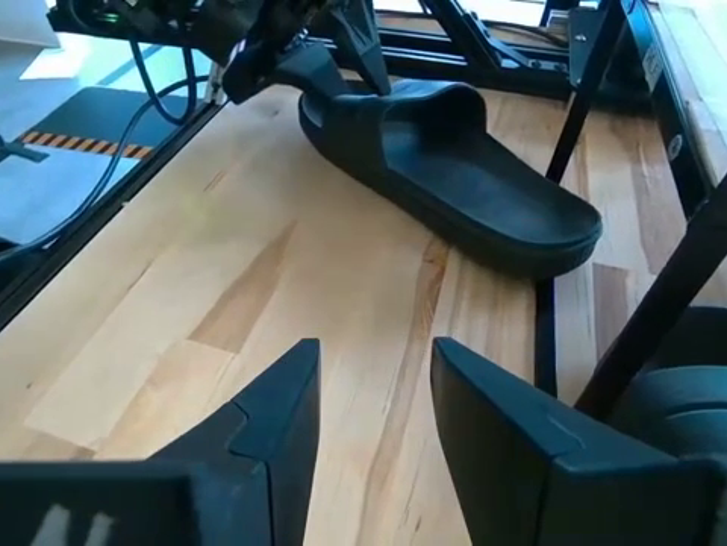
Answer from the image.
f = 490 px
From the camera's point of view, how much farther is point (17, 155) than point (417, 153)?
52.0 in
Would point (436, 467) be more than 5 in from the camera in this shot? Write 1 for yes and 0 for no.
1
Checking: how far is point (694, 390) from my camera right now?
7.4 in
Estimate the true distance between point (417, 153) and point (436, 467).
8.3 in
